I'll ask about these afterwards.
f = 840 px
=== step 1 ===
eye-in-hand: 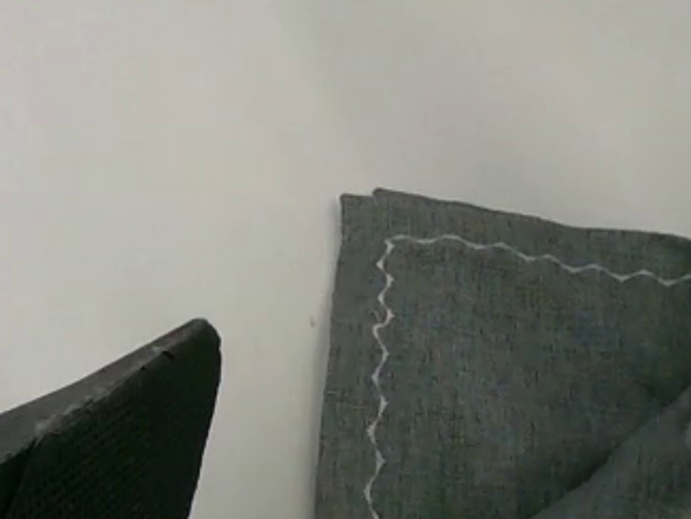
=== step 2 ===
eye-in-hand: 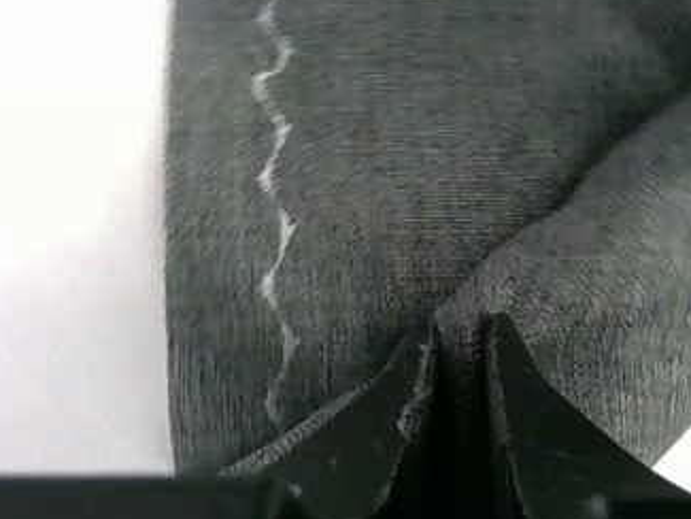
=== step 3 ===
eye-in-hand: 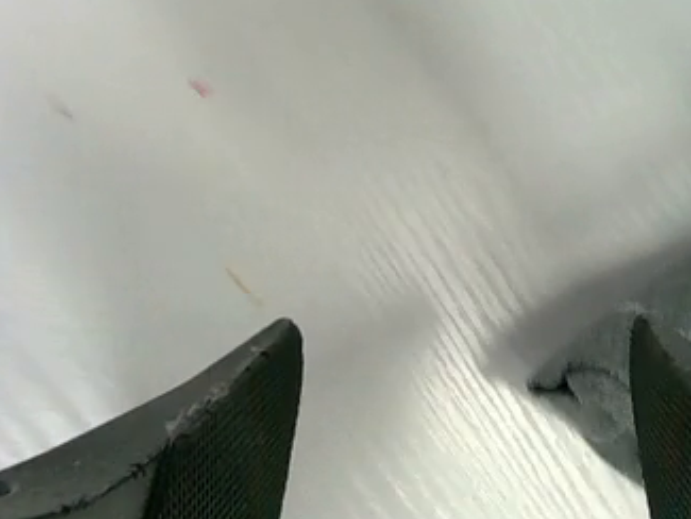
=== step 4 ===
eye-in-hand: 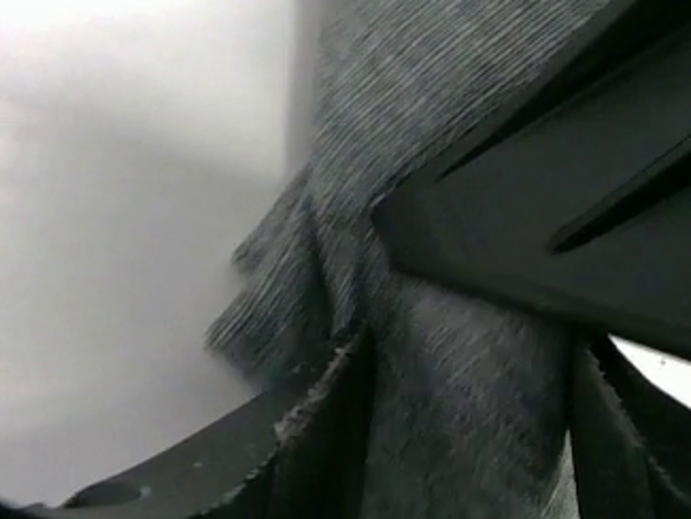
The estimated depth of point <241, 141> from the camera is 14.3 cm.
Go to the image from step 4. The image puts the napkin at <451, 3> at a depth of 14.1 cm.
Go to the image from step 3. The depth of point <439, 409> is 20.3 cm.
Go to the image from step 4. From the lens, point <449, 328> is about 13.7 cm away.
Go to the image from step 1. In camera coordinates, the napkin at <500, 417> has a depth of 30.9 cm.
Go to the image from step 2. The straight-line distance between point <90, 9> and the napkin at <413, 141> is 7.2 cm.
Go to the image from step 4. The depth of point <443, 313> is 13.8 cm.
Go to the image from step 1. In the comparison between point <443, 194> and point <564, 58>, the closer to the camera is point <443, 194>.
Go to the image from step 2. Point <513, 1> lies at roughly 17.6 cm from the camera.
